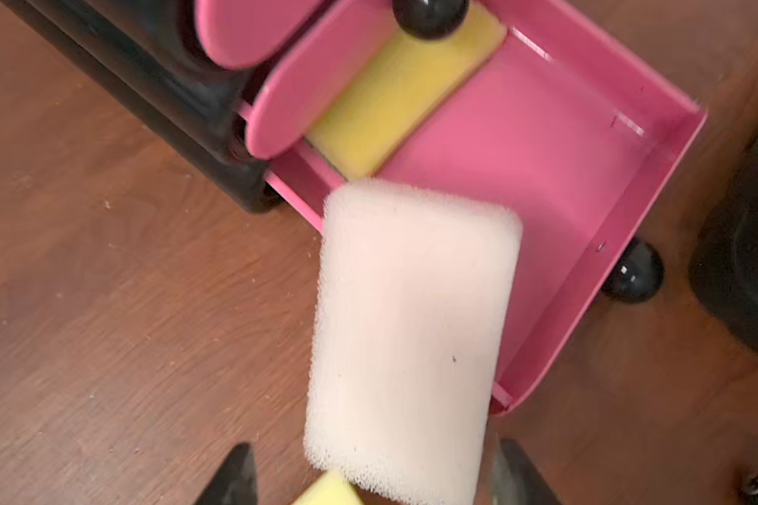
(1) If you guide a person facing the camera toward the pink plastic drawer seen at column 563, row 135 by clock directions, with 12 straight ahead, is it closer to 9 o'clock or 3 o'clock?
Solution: 9 o'clock.
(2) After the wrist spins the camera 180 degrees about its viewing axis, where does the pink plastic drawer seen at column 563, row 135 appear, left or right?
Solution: Left.
